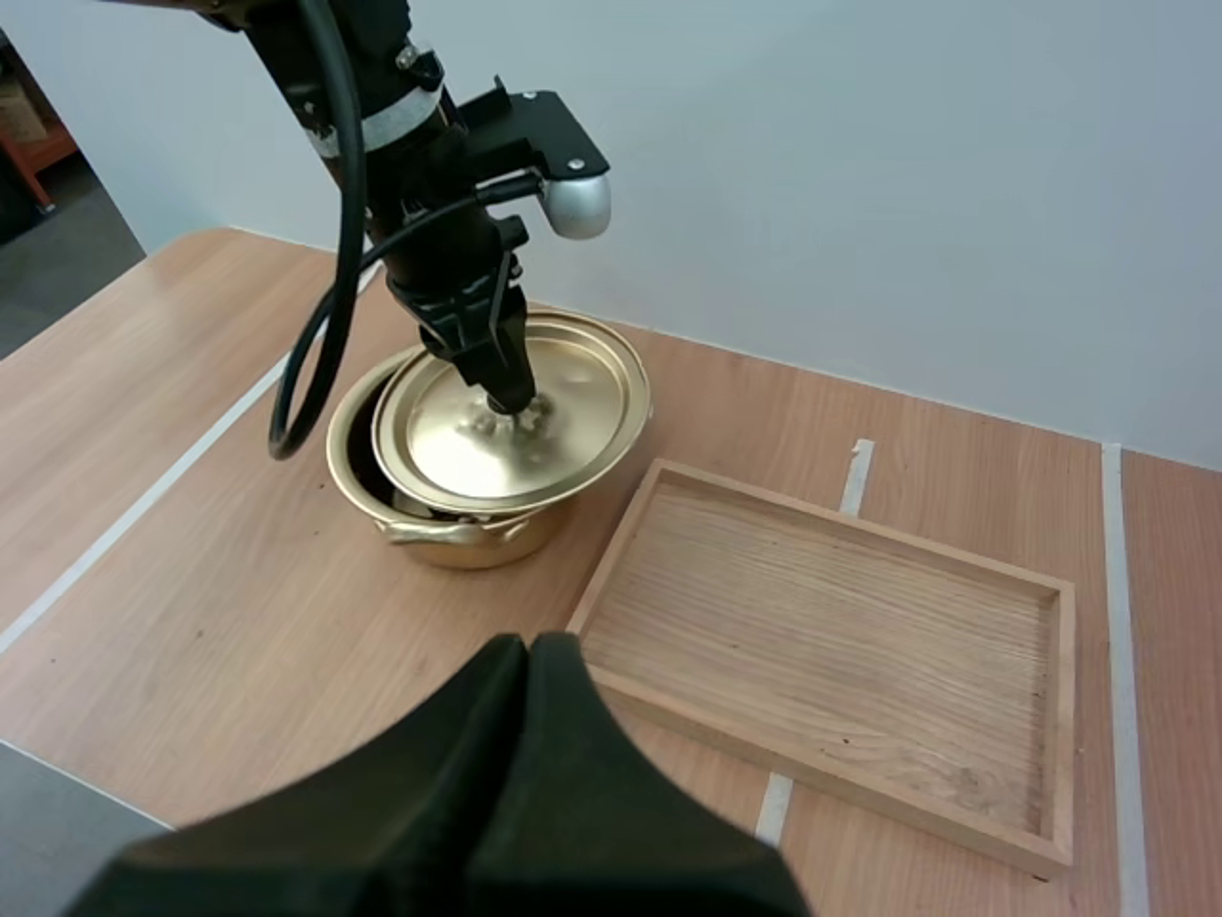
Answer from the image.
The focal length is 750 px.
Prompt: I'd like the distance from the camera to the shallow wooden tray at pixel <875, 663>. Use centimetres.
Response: ~41.4 centimetres

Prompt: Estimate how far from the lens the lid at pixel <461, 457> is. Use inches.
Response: ~16.9 inches

